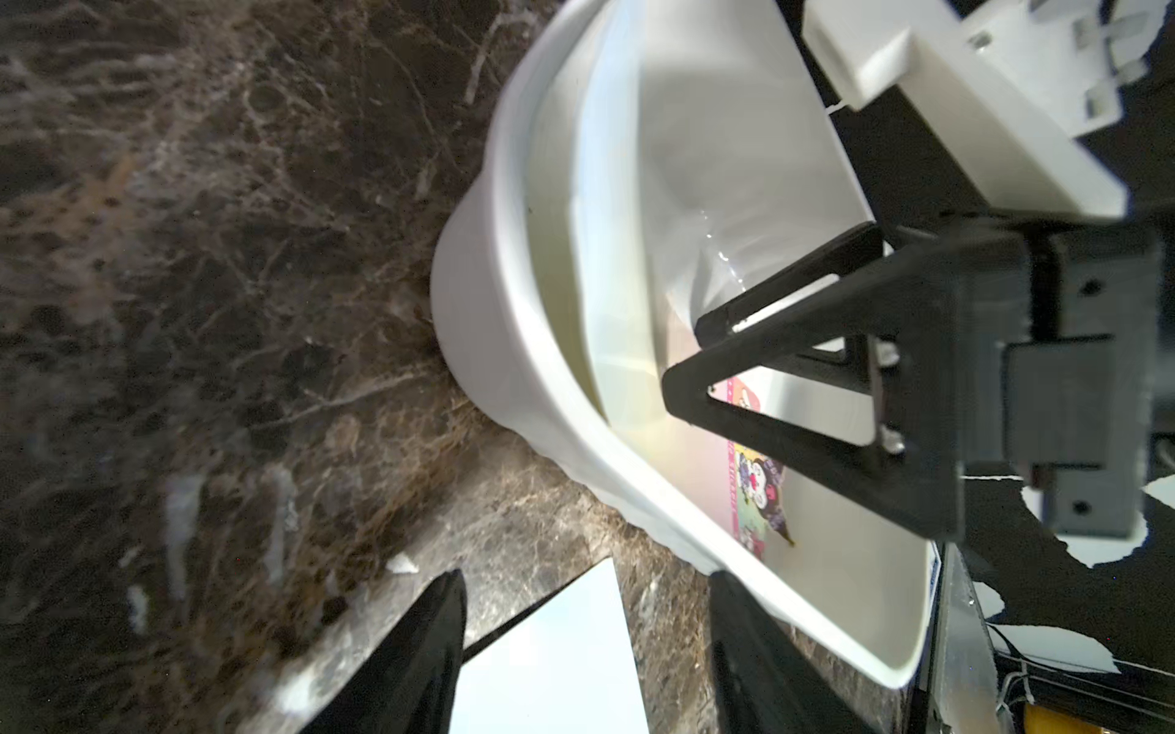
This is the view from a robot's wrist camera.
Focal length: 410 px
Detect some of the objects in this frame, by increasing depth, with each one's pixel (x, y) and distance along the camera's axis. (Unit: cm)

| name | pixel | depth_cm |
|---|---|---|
| white paper sheet | [569, 667] | 13.9 |
| cartoon sticker sheet | [756, 479] | 21.0 |

